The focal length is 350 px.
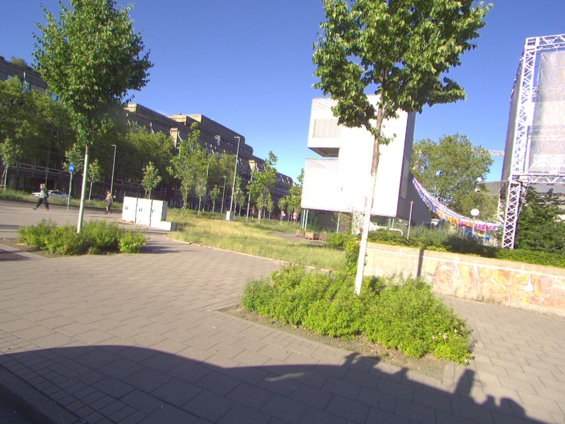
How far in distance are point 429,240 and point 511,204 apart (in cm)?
422

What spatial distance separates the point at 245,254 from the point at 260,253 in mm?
471

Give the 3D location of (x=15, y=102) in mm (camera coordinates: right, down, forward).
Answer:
(-37871, -14888, 48183)

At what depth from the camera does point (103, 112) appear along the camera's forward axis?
29.1ft

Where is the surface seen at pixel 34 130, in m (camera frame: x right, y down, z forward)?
(-35.31, -11.08, 48.49)

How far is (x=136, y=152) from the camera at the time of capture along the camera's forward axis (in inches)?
2695

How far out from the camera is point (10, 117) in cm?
4872

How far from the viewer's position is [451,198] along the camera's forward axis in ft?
262

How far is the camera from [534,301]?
292 inches

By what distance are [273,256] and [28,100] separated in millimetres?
57038

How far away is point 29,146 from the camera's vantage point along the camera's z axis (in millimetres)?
49237

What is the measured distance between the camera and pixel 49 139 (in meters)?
56.0

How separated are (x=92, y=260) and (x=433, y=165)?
71.7m

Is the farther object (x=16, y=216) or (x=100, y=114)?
(x=16, y=216)

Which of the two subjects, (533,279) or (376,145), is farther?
(533,279)

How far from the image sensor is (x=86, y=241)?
7.86 metres

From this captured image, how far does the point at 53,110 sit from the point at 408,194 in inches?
2039

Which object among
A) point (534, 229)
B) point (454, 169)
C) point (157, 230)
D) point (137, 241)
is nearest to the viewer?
point (137, 241)

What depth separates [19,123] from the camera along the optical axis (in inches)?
1879

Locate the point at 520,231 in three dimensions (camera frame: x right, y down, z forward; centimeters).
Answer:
(962, 76, 1450)

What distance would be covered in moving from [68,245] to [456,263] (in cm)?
860

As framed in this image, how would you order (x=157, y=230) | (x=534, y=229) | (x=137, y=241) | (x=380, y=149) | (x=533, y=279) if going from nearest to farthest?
1. (x=380, y=149)
2. (x=533, y=279)
3. (x=137, y=241)
4. (x=534, y=229)
5. (x=157, y=230)

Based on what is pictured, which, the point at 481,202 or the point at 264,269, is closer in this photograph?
the point at 264,269
